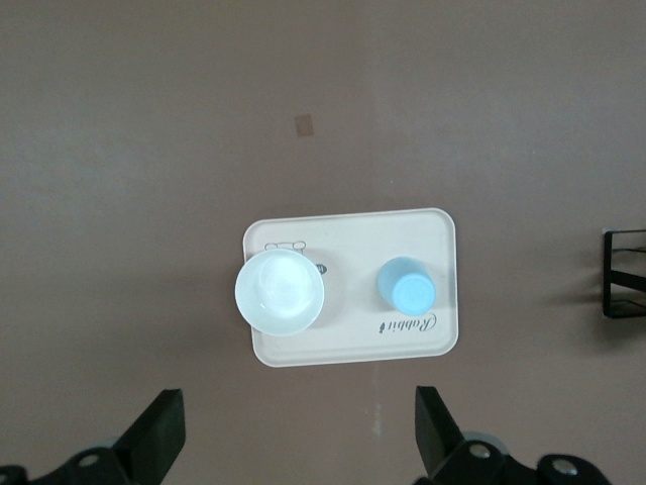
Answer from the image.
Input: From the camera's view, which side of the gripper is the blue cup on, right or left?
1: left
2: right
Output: 2
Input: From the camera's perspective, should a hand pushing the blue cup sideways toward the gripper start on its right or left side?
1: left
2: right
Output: 2
